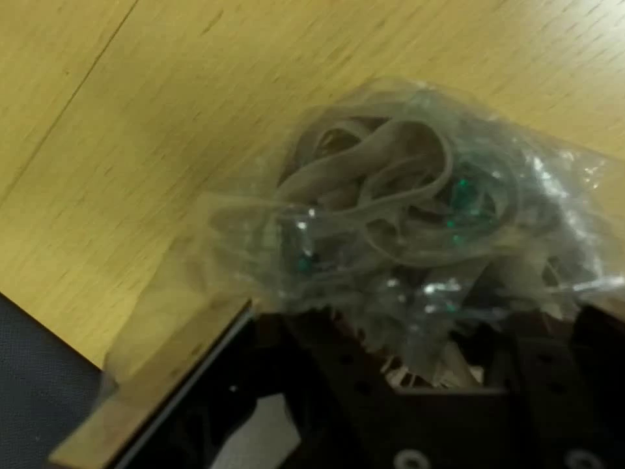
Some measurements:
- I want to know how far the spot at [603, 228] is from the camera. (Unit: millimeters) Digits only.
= 277
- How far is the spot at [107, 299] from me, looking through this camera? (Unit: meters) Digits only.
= 0.364
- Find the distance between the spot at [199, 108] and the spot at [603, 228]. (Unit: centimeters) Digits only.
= 24.7
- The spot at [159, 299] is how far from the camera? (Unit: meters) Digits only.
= 0.349
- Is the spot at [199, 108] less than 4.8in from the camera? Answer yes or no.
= No.
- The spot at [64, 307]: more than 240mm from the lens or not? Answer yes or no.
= Yes.
